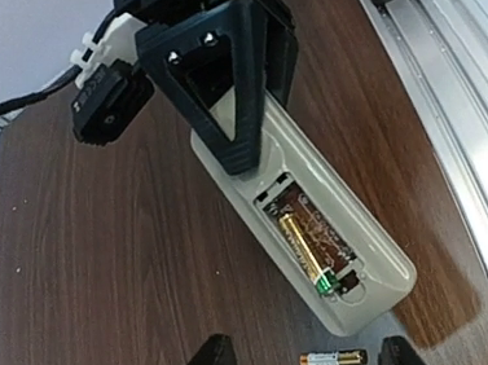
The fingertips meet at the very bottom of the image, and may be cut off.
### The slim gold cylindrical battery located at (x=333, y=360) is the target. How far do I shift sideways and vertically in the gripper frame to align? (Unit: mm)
18 right / 155 down

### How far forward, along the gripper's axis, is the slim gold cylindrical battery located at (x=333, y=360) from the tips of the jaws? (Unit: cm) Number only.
10.9

